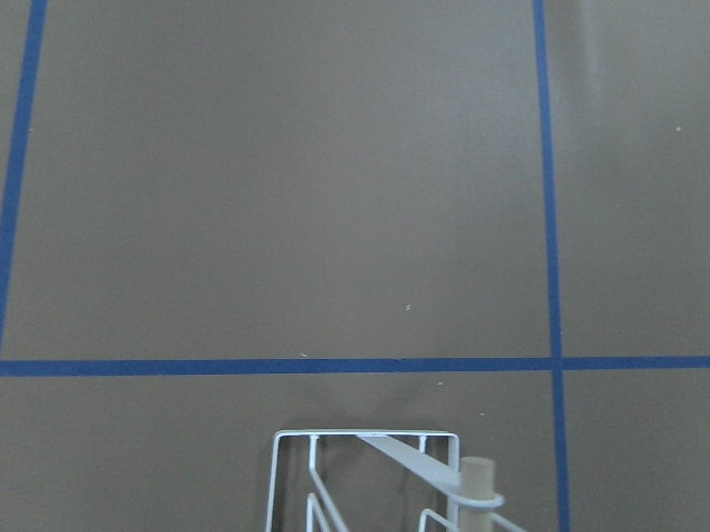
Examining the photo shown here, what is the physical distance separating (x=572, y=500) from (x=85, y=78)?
1.637 ft

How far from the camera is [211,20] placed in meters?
0.40

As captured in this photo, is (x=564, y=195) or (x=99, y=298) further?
(x=564, y=195)

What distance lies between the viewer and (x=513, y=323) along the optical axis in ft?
1.42

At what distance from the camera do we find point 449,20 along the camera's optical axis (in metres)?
0.46

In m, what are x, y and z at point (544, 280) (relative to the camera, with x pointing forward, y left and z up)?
(0.444, -0.163, -0.011)

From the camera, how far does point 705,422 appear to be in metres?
0.47

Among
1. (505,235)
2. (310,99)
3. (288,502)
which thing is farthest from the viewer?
(505,235)

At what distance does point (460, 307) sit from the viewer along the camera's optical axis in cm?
42.1

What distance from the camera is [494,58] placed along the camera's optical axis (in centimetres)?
46.3

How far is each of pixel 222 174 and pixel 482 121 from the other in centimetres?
22.8

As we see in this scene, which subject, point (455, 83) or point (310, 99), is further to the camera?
point (455, 83)

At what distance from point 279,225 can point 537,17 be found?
318mm

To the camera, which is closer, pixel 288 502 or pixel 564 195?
pixel 288 502

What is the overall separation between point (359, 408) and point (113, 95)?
29.2 cm

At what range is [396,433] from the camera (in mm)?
385

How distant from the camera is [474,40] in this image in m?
0.46

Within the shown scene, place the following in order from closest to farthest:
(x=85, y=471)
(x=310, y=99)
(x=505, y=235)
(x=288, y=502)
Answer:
(x=85, y=471)
(x=288, y=502)
(x=310, y=99)
(x=505, y=235)

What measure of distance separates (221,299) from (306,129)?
0.491ft

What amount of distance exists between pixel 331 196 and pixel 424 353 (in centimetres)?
14.4

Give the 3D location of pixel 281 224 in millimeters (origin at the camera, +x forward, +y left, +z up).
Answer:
(391, 56, 33)

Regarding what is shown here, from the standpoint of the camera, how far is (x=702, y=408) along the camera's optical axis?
1.543ft

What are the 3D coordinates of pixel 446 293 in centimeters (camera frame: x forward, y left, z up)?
(41.9, -7.5, -2.0)
